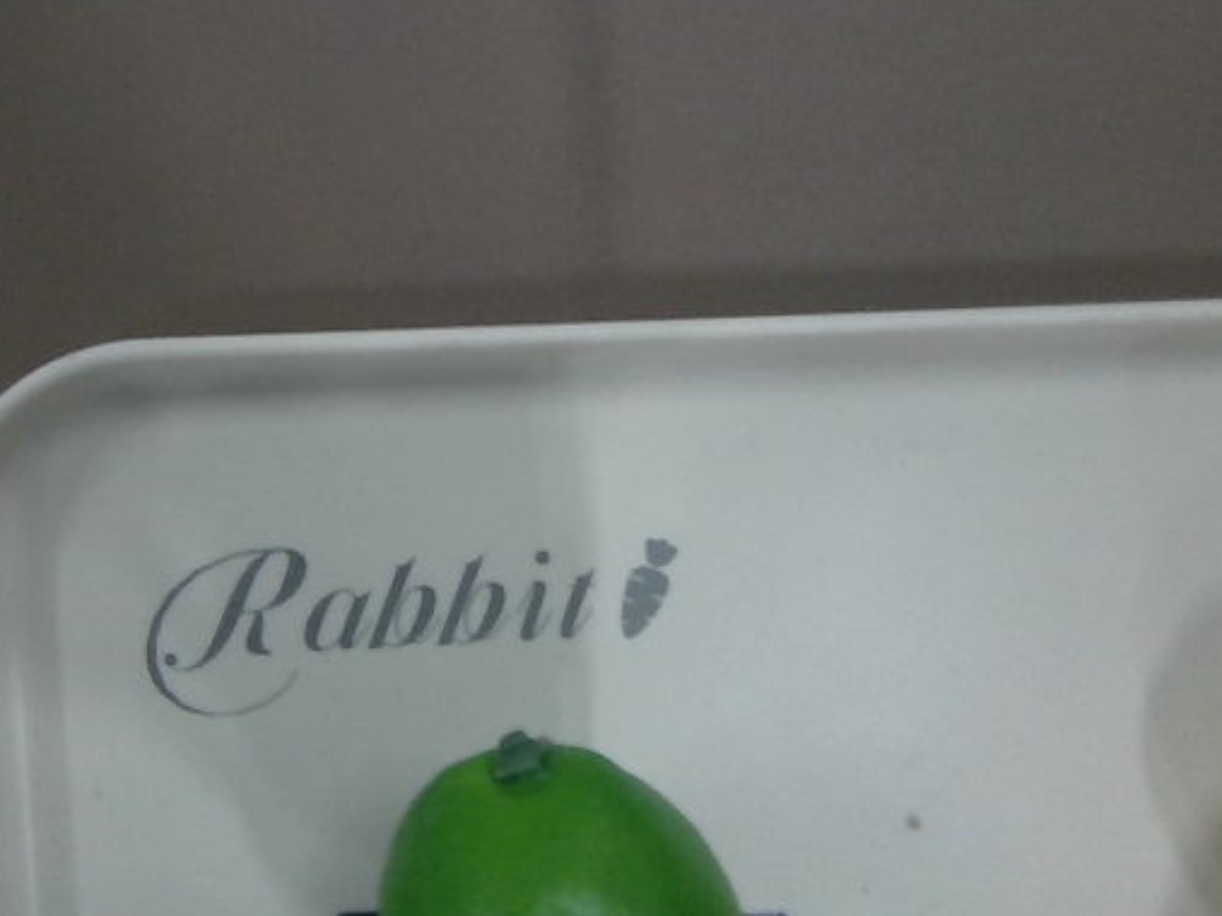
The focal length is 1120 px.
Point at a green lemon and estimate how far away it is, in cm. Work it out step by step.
Position in the image: (529, 840)
Edges: (396, 835), (697, 835)
Size in the image = 697 − 396 = 301 px
True size ≈ 4.1 cm
Depth = focal length × true size / size in the image = 1120 × 4.1 / 301 = 15.3 cm
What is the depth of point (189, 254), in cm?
18.2
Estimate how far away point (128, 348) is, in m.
0.171
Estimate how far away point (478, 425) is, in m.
0.184
